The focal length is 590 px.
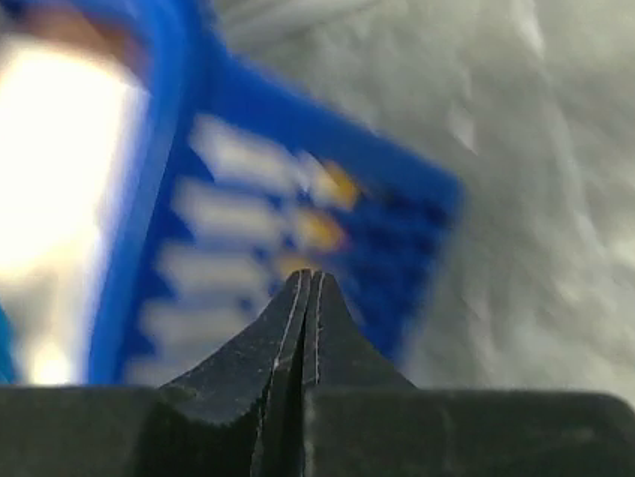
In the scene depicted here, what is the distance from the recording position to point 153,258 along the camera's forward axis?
13.0 centimetres

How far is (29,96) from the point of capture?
16.4 centimetres

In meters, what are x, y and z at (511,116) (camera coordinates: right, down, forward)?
(0.091, -0.057, 0.271)

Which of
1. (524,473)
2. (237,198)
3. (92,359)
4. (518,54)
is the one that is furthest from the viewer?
(518,54)

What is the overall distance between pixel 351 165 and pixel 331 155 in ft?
0.044

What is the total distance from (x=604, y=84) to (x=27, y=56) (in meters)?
0.220

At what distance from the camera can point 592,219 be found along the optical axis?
24.7cm

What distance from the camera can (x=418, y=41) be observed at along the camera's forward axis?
303mm

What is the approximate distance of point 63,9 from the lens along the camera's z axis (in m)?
0.165

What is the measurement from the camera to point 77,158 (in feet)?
0.502

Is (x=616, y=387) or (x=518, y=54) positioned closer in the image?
(x=616, y=387)

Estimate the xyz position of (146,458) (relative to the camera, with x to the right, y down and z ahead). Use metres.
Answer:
(-0.010, 0.013, 0.035)

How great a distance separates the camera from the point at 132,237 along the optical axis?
12.4 centimetres

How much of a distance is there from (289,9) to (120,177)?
270 millimetres

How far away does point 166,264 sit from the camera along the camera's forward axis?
0.135m

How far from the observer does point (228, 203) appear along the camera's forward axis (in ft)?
0.481

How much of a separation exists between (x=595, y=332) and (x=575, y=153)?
0.252ft

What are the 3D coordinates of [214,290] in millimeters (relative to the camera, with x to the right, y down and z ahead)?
(-27, 13, 155)

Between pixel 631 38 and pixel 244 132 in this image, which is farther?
pixel 631 38

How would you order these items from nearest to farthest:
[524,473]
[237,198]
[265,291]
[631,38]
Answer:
[524,473] < [237,198] < [265,291] < [631,38]

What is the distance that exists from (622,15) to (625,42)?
12 millimetres

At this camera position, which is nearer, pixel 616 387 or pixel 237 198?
pixel 237 198

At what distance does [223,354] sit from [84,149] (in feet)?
0.277
